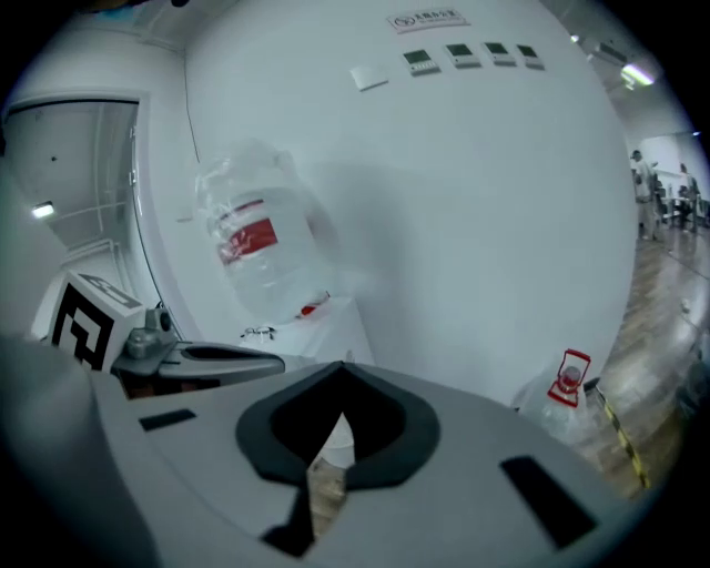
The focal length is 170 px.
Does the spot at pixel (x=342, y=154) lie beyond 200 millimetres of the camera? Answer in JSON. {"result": true}
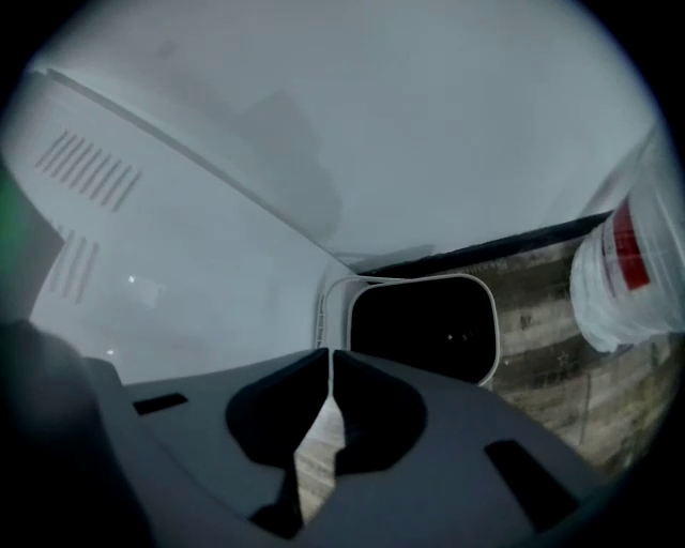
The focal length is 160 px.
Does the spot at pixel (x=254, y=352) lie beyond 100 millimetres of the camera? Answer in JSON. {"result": true}
